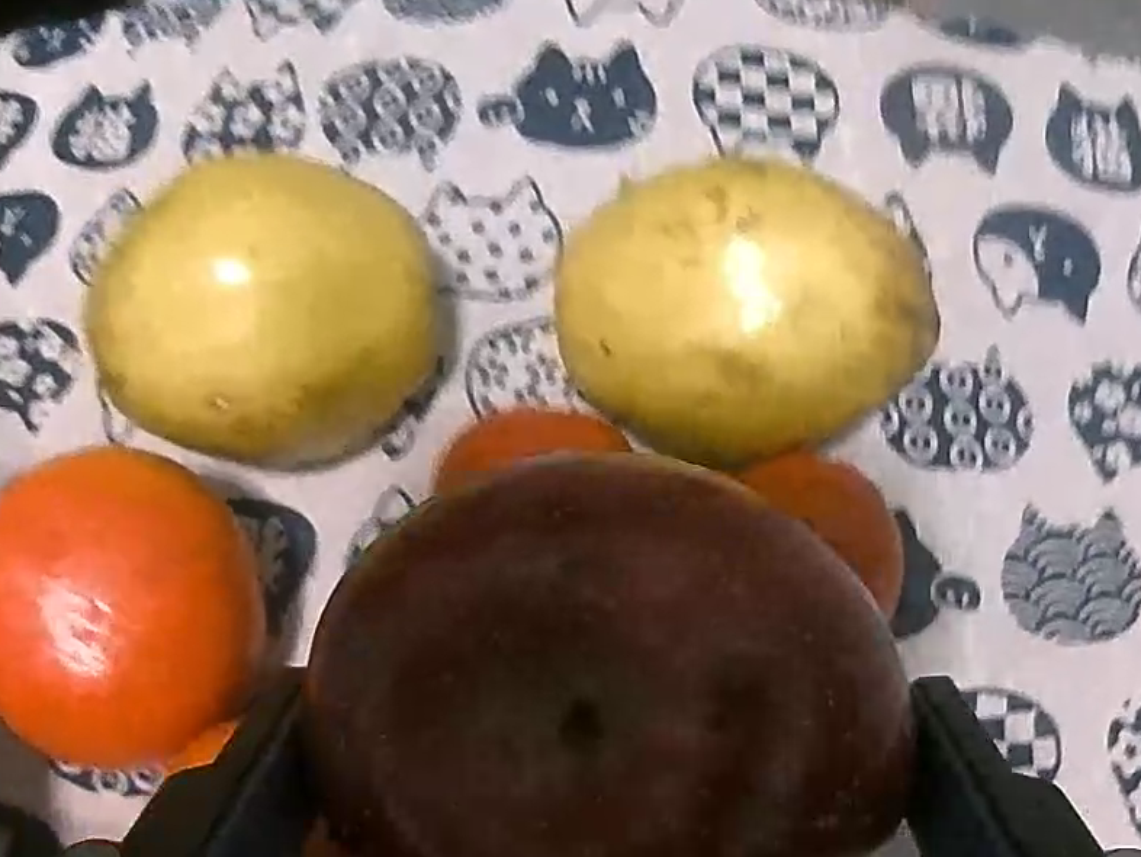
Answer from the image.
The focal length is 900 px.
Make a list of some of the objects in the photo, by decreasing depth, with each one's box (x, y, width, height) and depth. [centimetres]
1. orange fruit: [434, 407, 197, 85], 17.4 cm
2. orange fruit: [737, 450, 169, 166], 17.0 cm
3. yellow potato: [555, 158, 384, 310], 16.4 cm
4. yellow potato: [86, 154, 352, 312], 16.3 cm

